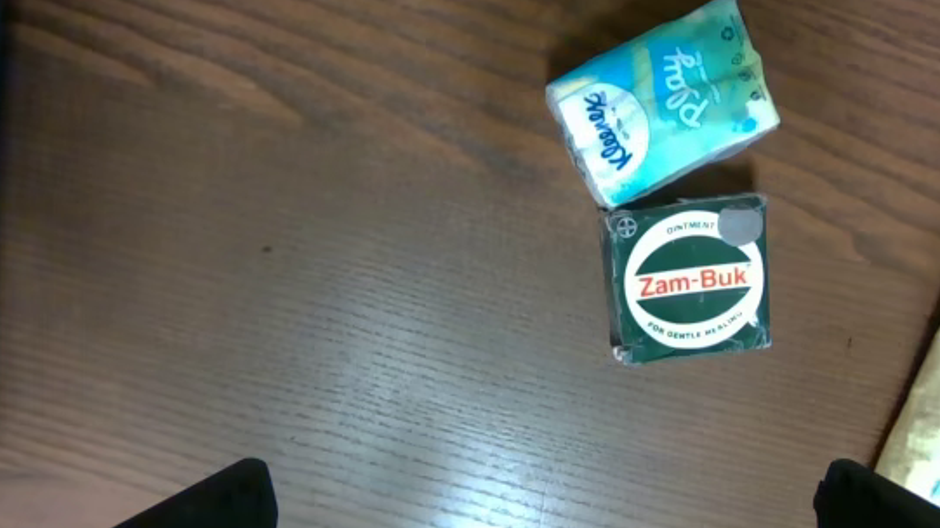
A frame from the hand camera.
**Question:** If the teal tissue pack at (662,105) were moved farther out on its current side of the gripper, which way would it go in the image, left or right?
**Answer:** right

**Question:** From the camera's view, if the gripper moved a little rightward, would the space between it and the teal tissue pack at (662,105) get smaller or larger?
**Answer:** smaller

